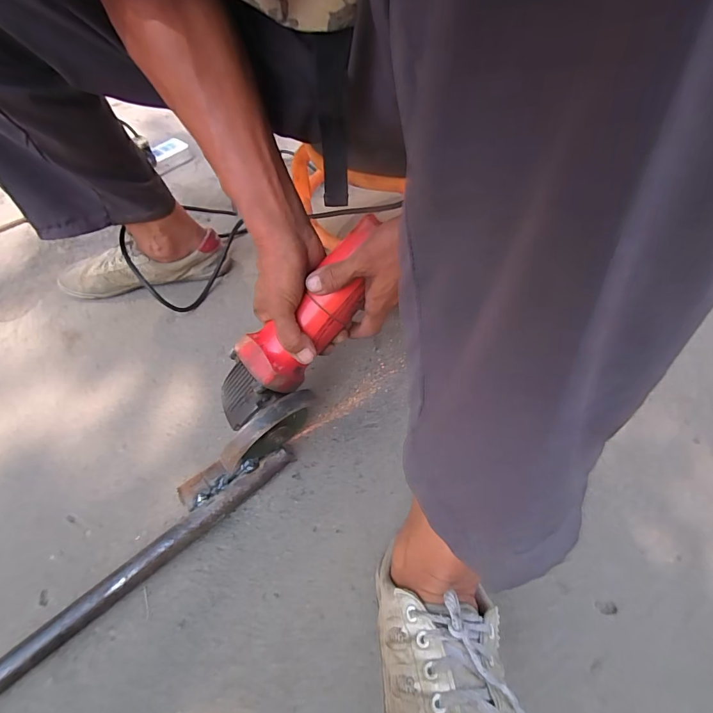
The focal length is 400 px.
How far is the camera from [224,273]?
2.218 feet

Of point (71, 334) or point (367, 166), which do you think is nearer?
point (367, 166)

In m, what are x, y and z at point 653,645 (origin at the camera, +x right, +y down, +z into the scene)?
(0.261, 0.254, 0.348)

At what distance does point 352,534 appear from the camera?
0.413 metres

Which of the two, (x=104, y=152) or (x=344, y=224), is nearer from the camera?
(x=104, y=152)

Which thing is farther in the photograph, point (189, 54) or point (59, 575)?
point (59, 575)

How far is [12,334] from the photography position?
24.20 inches

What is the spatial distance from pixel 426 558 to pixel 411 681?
6.9 cm

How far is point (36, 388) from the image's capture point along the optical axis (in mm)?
546

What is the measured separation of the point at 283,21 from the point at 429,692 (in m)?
0.461

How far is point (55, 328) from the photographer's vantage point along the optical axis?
0.617m

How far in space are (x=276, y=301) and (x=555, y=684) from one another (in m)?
0.413

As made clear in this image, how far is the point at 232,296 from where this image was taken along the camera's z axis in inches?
25.00

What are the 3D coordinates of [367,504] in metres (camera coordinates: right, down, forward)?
(0.011, 0.161, 0.430)

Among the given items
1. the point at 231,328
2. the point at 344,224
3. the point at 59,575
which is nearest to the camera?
the point at 59,575

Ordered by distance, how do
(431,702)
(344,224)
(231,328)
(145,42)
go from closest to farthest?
(431,702), (145,42), (231,328), (344,224)

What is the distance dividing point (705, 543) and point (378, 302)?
1.333 ft

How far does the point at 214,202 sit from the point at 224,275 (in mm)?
267

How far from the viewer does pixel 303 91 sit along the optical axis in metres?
0.403

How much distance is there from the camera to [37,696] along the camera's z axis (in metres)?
0.340

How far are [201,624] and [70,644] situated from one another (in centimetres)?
11.7

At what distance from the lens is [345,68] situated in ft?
1.031

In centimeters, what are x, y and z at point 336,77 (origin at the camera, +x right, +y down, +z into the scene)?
(-1.6, -22.4, 31.8)
